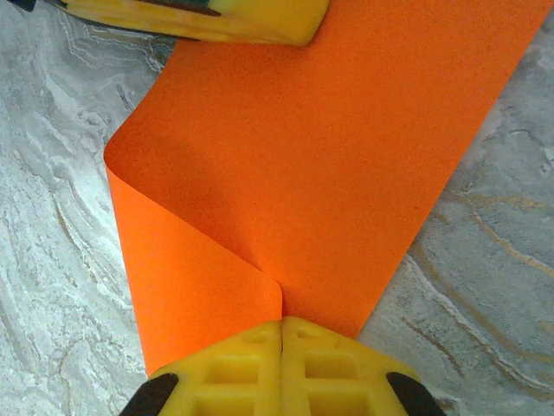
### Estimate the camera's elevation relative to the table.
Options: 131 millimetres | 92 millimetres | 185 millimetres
92 millimetres

